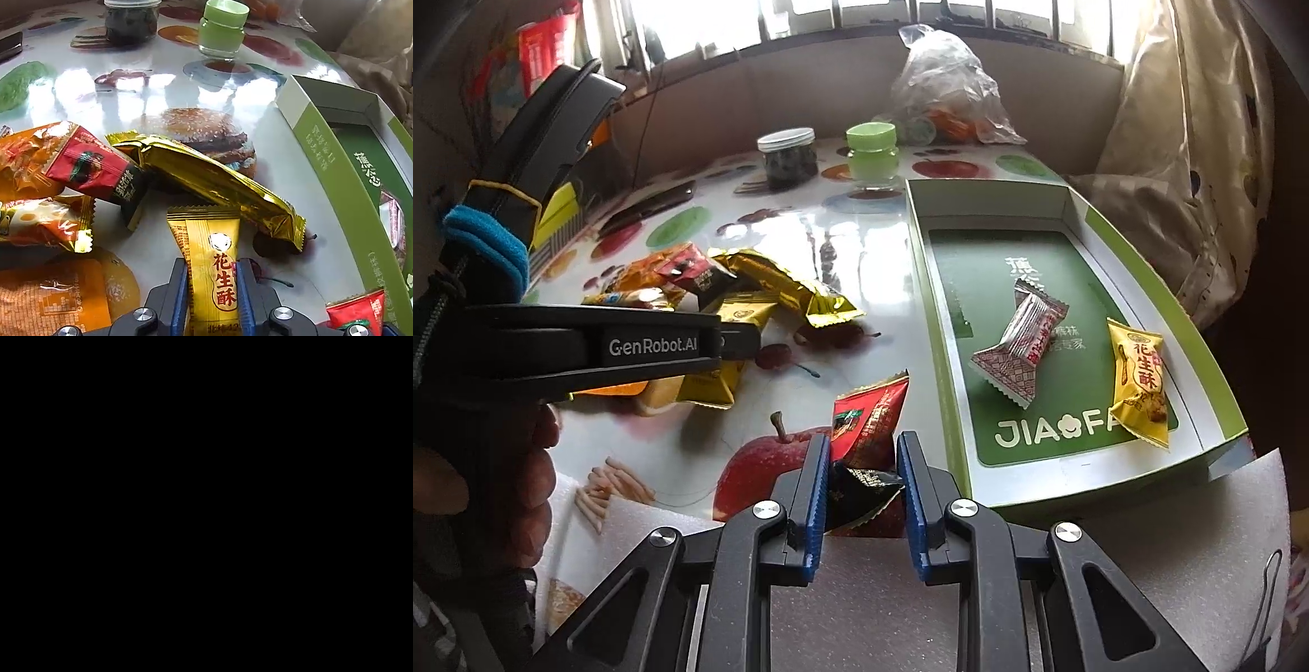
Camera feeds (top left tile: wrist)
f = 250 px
**Question:** Distance from camera to pixel (254, 296): does it exceed 20 cm? (yes/no)
**Answer:** no

**Question:** From where this photo was taken, how far away is the gold packet at (207, 275), in cm? Reply in plain English.
**Answer:** It's roughly 10.6 cm from the lens.

**Question:** Estimate, in the real 3D scene, the distance from the gold packet at (207, 275) to pixel (212, 325). Give it in cm. Reply in plain English.
**Answer:** About 2.3 cm apart.

**Question:** Can you tell if pixel (298, 82) is closer to the camera than pixel (212, 325)? (yes/no)
**Answer:** no

**Question:** Which has the lower depth value, pixel (207, 146) or pixel (132, 219)? Reply in plain English.
**Answer:** Pixel (132, 219), it seems.

**Question:** Estimate the distance between the camera and pixel (167, 288). Give it in cm. Reply in plain English.
**Answer:** Its depth is about 9.1 cm.

